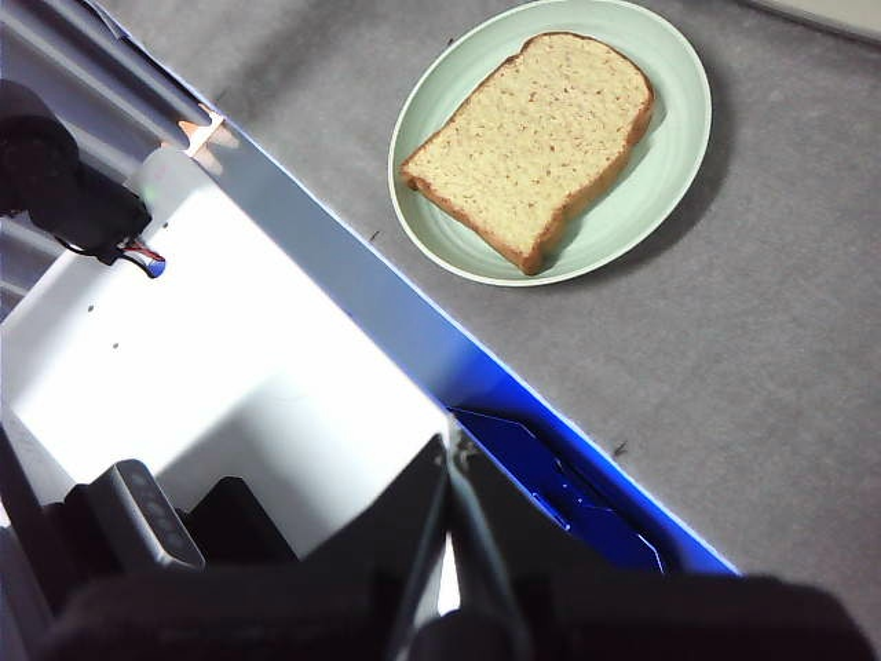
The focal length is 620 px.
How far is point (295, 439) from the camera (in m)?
0.409
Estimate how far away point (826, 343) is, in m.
0.310
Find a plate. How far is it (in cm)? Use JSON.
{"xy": [655, 179], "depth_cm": 36.7}
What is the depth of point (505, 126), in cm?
38.9
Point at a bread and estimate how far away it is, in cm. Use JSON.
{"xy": [545, 131], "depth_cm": 38.0}
